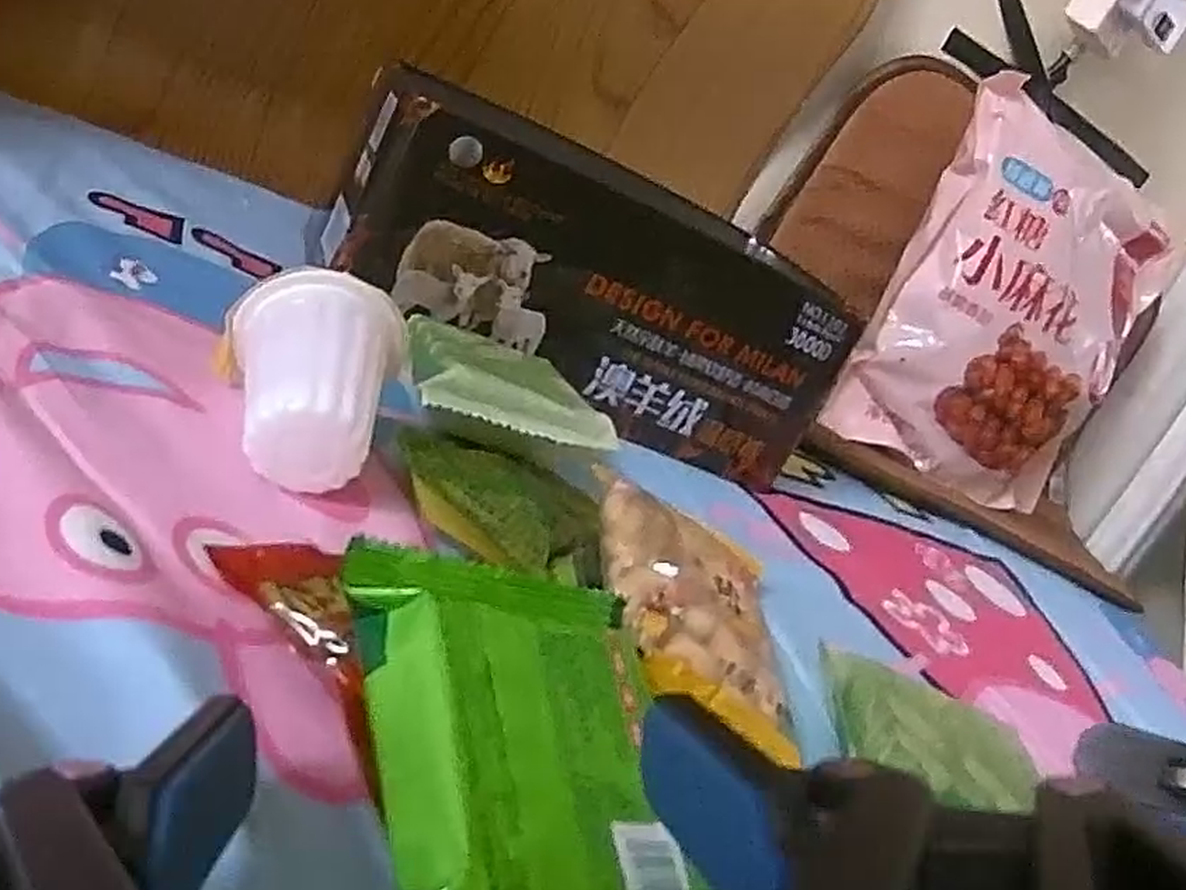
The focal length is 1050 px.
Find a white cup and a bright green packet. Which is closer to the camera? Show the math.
White cup: at (317, 343), depth ≈ 24.6 cm
Bright green packet: at (536, 862), depth ≈ 15.5 cm
Depths: 15.5 < 24.6
Closer: bright green packet
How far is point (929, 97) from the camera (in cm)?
54.3
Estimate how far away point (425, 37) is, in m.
0.48
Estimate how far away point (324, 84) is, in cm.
48.2
